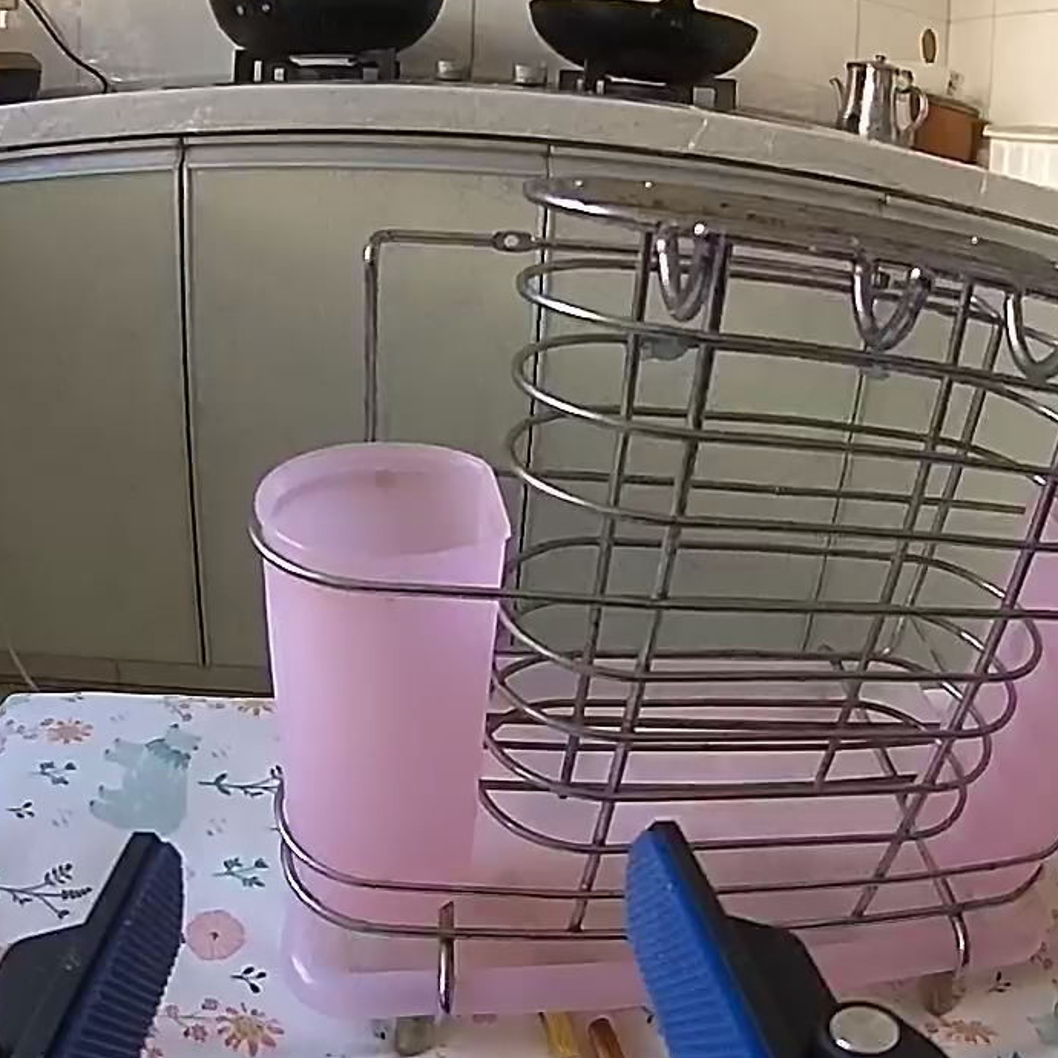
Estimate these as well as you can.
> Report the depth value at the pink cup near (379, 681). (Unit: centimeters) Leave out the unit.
22.3
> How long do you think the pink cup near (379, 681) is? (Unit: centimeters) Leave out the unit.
11.9
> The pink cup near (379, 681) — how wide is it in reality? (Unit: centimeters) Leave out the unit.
5.3
